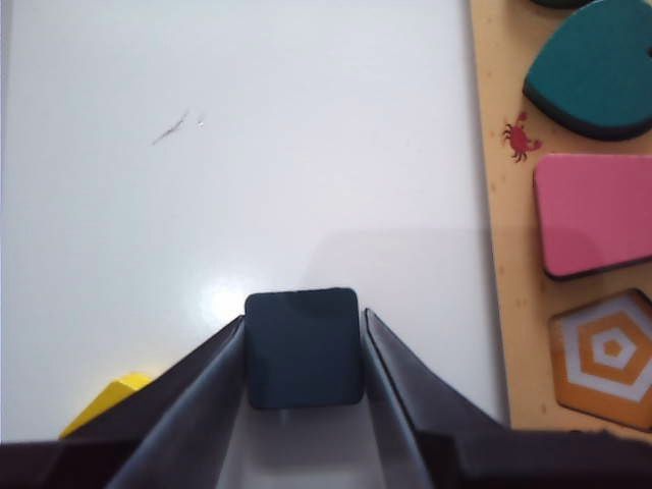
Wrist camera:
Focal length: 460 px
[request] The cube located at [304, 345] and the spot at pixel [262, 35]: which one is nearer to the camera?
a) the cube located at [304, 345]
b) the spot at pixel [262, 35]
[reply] a) the cube located at [304, 345]
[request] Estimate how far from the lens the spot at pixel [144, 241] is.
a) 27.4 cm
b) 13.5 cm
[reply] b) 13.5 cm
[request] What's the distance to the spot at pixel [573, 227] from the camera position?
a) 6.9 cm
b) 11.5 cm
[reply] b) 11.5 cm
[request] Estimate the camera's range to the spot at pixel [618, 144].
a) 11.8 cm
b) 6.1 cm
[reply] a) 11.8 cm
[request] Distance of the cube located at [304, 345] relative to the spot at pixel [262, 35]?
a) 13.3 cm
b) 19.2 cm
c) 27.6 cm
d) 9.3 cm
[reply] d) 9.3 cm
